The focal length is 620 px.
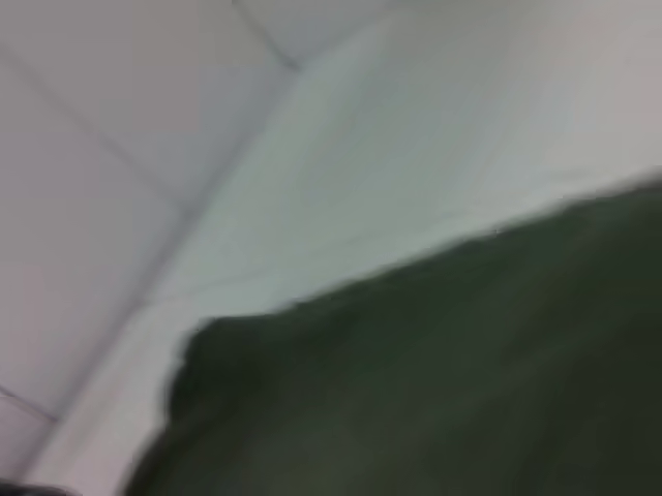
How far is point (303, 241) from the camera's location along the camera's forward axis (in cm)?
69.0

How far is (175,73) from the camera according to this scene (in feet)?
3.744

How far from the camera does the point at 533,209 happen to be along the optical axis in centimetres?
45.5

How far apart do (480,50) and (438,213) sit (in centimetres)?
26.1

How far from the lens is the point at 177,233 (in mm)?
1075

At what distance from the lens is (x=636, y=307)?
0.335 m

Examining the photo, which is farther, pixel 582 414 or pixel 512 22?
pixel 512 22

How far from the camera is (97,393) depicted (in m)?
0.838

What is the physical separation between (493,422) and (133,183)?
85.8 cm

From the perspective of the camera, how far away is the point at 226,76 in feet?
3.983

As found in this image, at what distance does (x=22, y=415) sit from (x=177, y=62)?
2.127ft

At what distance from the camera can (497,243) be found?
448 mm

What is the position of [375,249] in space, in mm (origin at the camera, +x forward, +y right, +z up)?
(569, 36, 1)

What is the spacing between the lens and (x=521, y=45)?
0.638 meters

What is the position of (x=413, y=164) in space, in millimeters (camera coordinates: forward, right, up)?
(628, 77, 86)

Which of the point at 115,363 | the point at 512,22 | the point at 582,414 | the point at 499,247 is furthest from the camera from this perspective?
the point at 115,363

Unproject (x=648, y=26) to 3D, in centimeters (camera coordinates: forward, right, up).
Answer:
(50.7, 25.0, 18.0)

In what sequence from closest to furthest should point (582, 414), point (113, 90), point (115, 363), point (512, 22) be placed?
point (582, 414)
point (512, 22)
point (115, 363)
point (113, 90)

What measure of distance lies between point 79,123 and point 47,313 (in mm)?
309

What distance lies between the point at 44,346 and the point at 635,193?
0.829m

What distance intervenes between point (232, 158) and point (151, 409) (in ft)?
1.847

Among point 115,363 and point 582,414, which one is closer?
point 582,414

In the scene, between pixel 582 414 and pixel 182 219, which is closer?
pixel 582 414
